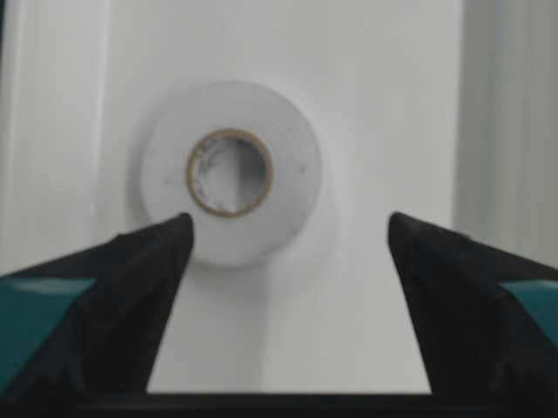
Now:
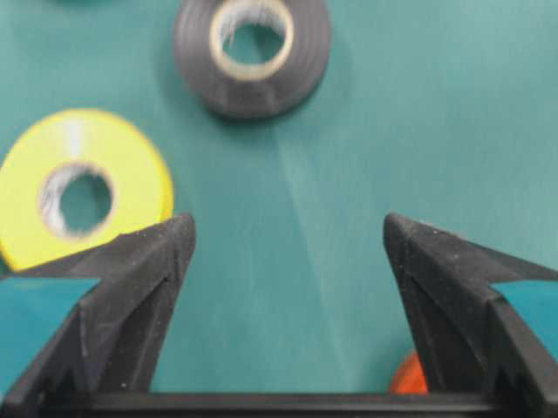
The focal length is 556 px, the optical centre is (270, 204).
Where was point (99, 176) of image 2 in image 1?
out of view
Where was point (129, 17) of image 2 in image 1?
out of view
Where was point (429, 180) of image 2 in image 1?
out of view
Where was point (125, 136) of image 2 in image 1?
out of view
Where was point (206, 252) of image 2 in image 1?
out of view
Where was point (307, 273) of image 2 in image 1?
out of view
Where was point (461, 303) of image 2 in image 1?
on the gripper
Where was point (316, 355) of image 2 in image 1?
out of view
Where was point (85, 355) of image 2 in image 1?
on the gripper
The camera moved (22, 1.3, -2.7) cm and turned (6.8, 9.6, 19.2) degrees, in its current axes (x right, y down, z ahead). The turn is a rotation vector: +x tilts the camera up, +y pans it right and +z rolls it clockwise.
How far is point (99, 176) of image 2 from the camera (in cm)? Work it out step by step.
In image 1: out of view, so can't triangulate
Depth by eye ~ 25.8 cm
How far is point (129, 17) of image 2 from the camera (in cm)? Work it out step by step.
In image 1: out of view, so can't triangulate
Depth by eye ~ 26.8 cm
